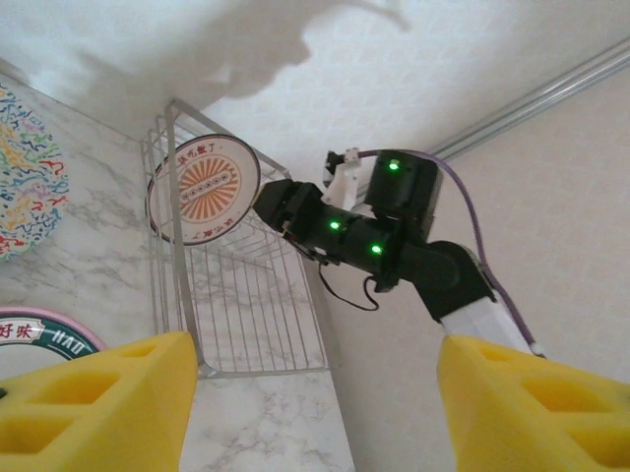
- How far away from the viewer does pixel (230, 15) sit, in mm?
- 476 mm
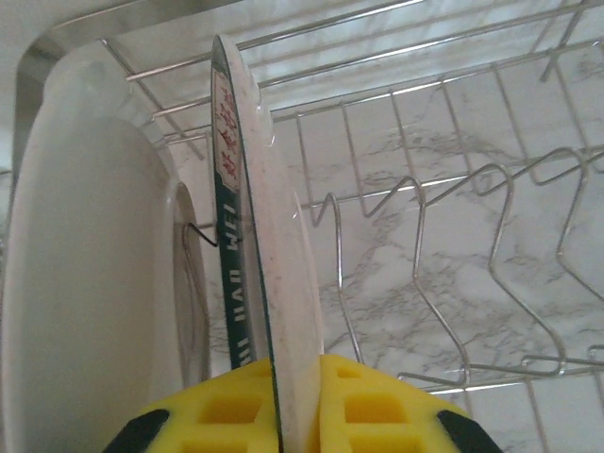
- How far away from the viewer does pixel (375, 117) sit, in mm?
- 250 mm
